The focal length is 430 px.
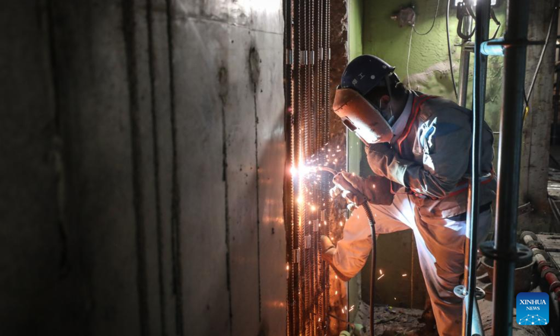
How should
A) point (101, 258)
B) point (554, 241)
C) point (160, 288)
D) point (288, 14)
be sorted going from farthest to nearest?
point (554, 241) > point (288, 14) > point (160, 288) > point (101, 258)

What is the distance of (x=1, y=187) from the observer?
0.79 meters

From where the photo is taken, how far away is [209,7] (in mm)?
1533

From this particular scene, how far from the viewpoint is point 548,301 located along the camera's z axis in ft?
14.5

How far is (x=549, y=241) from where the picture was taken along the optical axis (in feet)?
17.8

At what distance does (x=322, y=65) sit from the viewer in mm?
3537

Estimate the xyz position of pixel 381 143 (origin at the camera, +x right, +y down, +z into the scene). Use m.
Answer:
(0.88, -0.21, 3.75)

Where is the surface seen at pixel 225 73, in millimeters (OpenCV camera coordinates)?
(-207, -362, 1659)

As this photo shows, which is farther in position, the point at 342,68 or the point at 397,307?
the point at 397,307

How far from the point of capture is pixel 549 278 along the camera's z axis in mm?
4461

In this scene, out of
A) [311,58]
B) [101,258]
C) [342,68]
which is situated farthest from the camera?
[342,68]

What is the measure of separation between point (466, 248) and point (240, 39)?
70.0 inches

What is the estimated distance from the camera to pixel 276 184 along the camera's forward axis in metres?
2.33

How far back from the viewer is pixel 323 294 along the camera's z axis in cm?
404

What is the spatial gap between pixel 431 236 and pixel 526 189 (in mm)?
2931

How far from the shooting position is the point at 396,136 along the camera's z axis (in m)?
3.63

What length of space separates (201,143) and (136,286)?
536mm

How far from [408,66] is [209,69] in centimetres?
469

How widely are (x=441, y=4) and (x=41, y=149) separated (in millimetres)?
5615

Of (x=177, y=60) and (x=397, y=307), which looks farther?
(x=397, y=307)

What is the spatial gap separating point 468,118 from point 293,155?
1.43 m

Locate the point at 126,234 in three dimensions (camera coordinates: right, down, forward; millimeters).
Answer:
(-404, 175, 1146)
